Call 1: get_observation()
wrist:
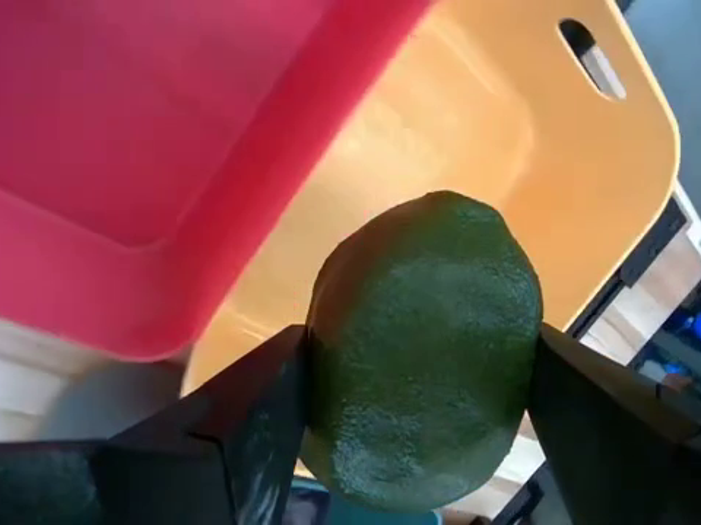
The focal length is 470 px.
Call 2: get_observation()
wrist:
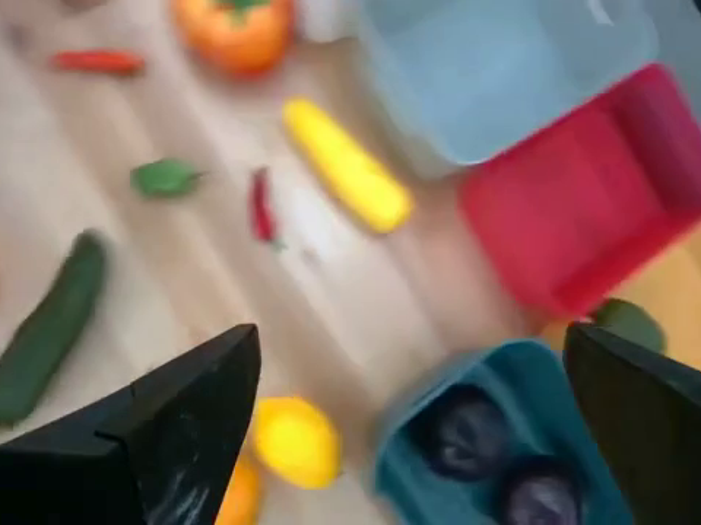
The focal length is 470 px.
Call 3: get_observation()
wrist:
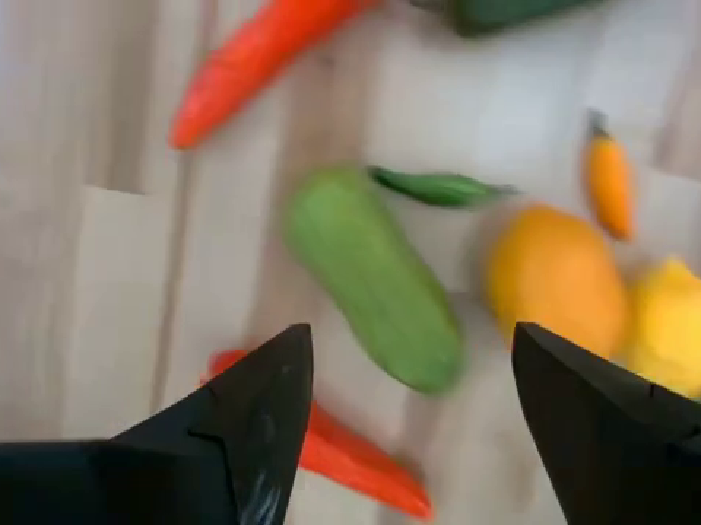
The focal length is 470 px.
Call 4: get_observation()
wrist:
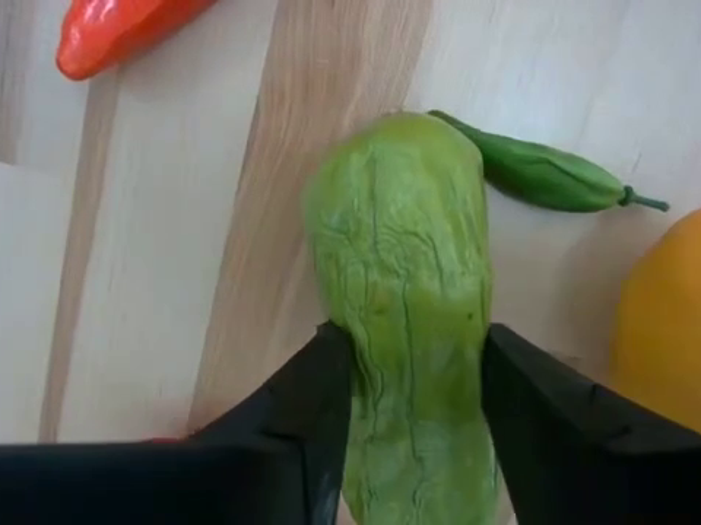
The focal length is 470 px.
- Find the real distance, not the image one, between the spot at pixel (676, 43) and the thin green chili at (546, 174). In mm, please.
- ~52 mm
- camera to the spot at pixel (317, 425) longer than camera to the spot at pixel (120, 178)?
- No
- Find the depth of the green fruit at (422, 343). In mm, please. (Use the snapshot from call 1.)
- ~90 mm
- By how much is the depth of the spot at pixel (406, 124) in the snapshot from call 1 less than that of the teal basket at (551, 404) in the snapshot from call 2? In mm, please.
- 105 mm
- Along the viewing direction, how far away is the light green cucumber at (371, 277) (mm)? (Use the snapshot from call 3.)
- ~197 mm
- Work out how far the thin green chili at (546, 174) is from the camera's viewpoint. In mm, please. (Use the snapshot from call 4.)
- ~123 mm
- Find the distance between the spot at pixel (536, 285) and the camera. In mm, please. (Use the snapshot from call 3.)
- ~190 mm
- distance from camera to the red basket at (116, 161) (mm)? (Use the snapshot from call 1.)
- ~187 mm
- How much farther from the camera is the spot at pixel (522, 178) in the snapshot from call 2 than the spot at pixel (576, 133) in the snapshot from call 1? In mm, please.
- 169 mm
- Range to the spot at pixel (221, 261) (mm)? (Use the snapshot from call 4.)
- ~138 mm
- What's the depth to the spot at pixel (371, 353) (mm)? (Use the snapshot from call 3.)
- ~209 mm
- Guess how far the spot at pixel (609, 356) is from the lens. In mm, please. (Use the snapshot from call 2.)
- ~87 mm
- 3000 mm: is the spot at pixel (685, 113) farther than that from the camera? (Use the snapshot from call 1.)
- No
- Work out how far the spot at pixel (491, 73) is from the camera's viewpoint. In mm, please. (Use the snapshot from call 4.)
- ~127 mm
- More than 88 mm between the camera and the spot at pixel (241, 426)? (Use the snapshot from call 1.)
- No
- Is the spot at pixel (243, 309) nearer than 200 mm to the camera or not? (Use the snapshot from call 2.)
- No
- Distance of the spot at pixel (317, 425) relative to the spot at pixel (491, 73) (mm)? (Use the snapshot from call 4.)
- ~104 mm
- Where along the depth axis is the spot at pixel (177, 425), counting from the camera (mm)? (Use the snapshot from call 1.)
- ~63 mm
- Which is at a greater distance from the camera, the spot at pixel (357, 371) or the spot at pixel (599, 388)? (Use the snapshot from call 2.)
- The spot at pixel (357, 371)
